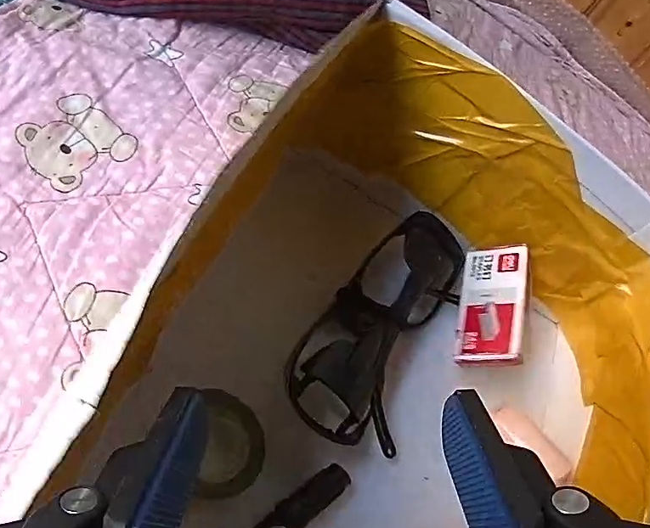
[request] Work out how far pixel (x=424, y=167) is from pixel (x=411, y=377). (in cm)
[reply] Around 11.7 centimeters.
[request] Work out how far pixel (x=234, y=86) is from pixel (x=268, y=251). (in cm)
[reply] Around 12.8 centimeters.
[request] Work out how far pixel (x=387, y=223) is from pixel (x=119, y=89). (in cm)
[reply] Around 18.4 centimeters.
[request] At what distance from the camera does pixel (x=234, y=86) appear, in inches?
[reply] Around 13.0 inches.
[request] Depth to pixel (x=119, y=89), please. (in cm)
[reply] Around 28.9 centimeters.
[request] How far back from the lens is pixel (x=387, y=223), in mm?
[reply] Around 311 millimeters.
